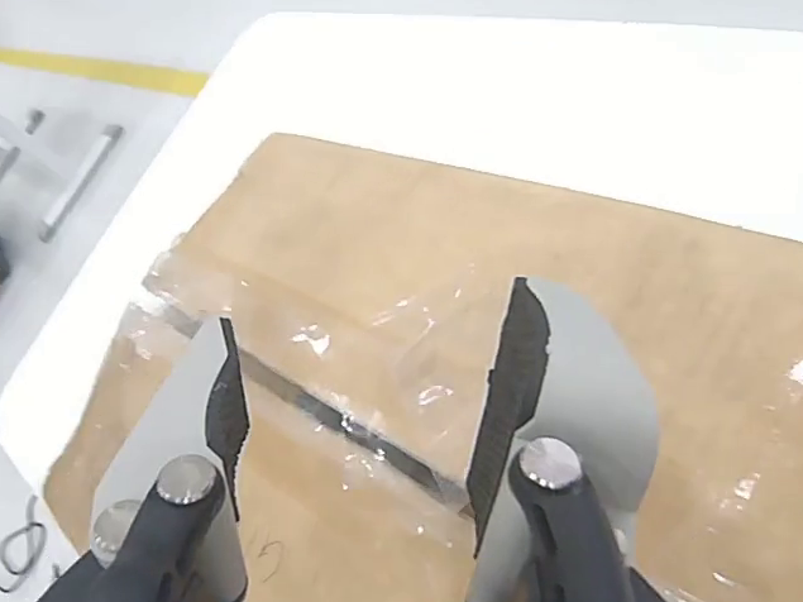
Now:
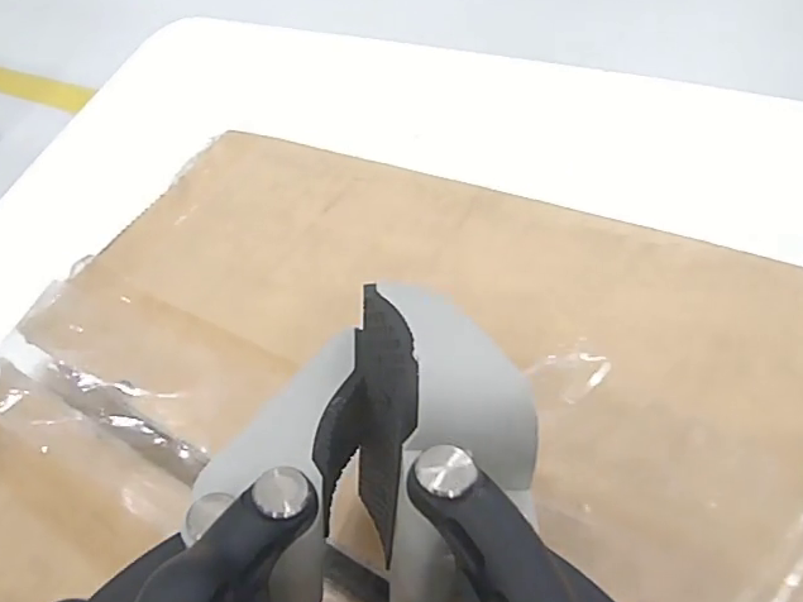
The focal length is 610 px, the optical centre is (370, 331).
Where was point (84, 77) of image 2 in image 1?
[200, 63]
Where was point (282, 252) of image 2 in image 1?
[303, 223]
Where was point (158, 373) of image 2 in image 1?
[225, 310]
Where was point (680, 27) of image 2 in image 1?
out of view
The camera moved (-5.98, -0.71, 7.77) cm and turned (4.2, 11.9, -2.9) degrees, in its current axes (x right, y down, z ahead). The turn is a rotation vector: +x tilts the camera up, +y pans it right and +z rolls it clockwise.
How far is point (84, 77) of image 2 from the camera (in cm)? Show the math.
Same point in image 1: (200, 63)
Lens distortion: small
Without the rotation = (200, 63) rotated by (-4.2, -11.9, 2.9) degrees = (75, 84)
Parallax in x = 75 − 84 = -9 px, too small to triangulate
Depth by eye ≈ 181.7 cm
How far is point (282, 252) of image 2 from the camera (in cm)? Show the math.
Same point in image 1: (303, 223)
Lens distortion: small
Without the rotation = (303, 223) rotated by (-4.2, -11.9, 2.9) degrees = (176, 258)
Parallax in x = 176 − 282 = -106 px
Pixels from centre = 176 − 370 = -194 px
Depth = (focal length × move right − pixels from centre × move ahead) / parallax = (610 × (-5.98) − (-194) × 7.77) / (-106) = (-3647.8 − (-1507.38)) / (-106) = -2140.42 / (-106) = 20.2 cm
